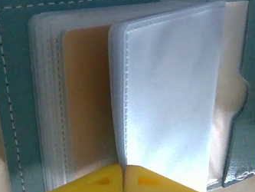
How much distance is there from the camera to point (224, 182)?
0.174 meters

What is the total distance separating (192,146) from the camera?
0.119m

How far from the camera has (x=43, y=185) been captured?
0.354 feet

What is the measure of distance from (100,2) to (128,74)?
28 mm

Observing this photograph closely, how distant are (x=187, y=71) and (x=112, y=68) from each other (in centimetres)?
3.0

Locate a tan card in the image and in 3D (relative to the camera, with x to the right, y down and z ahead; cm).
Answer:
(84,103), at (-1.3, 0.2, 9.2)

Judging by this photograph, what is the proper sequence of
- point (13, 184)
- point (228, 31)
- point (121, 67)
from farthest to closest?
point (228, 31) → point (13, 184) → point (121, 67)

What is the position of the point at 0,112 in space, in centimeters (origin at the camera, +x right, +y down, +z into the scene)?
(-3.9, 0.5, 9.3)

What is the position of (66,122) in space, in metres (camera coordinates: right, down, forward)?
(-0.019, 0.008, 0.092)

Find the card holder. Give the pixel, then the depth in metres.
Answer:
(7, 91), 0.091 metres

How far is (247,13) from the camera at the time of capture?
0.127 meters

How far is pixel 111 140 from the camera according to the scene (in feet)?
0.332

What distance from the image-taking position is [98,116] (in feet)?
0.315

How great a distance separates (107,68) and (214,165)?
0.101m

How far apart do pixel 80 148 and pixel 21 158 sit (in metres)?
0.021

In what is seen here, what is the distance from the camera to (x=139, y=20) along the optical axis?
0.268ft

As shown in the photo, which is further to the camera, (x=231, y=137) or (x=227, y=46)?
(x=231, y=137)

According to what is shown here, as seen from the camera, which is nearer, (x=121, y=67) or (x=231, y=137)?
(x=121, y=67)

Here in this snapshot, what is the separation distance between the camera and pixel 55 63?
0.085 meters
